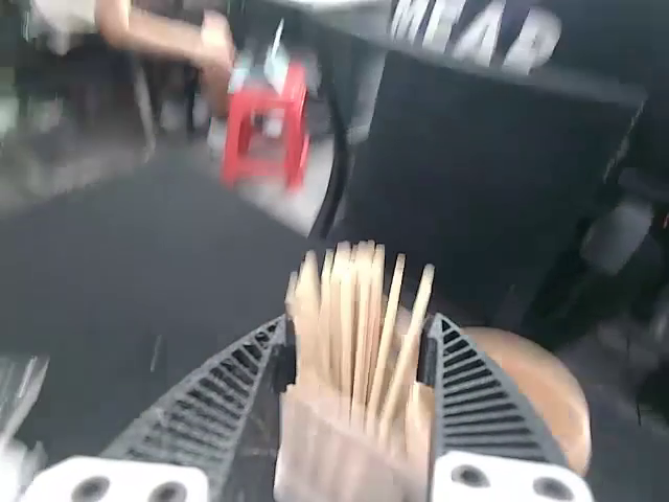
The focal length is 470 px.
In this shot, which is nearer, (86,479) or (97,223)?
(86,479)

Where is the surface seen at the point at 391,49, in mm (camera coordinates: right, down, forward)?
(76, -235, 577)

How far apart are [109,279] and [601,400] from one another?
476 millimetres

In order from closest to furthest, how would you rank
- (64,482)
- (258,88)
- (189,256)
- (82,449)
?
1. (64,482)
2. (82,449)
3. (189,256)
4. (258,88)

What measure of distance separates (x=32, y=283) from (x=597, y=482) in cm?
52.8

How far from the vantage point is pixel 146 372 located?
402 millimetres

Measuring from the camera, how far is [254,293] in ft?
1.577

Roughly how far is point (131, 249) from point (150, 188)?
0.112 metres

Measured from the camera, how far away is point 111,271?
487mm

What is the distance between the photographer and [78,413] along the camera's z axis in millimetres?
371

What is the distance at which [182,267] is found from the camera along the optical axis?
49.9 cm

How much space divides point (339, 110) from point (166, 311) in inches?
14.89

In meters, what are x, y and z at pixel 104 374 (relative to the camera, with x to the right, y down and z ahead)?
(-0.187, 0.109, 0.397)

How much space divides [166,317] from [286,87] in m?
1.272

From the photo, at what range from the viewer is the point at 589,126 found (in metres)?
0.505

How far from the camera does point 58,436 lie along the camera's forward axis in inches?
14.05

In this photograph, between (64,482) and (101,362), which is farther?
(101,362)

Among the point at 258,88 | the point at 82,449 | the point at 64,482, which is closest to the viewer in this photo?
the point at 64,482

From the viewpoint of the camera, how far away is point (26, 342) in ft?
1.367

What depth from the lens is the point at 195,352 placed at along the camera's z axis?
1.383 feet

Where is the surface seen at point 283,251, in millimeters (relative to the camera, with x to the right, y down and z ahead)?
(-50, 8, 529)

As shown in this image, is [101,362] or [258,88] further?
[258,88]

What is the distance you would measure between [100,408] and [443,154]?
48.0 cm
